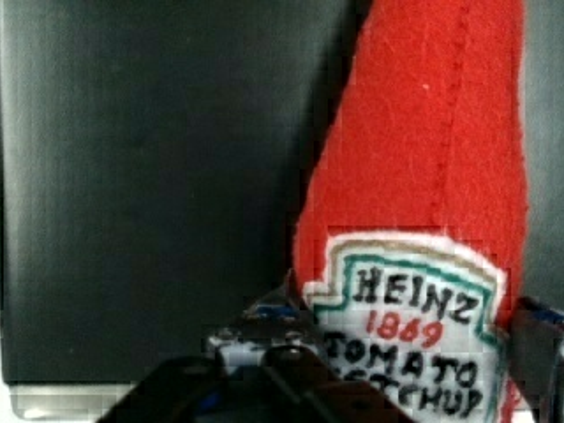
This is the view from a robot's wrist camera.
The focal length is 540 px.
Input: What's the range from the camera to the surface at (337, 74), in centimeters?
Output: 17.6
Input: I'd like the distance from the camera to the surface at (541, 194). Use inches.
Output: 7.5
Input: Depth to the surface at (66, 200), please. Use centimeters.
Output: 17.7
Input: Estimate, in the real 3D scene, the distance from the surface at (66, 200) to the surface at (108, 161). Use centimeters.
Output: 1.9
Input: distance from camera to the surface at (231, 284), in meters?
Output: 0.182
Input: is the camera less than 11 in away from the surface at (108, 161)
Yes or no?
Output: Yes.
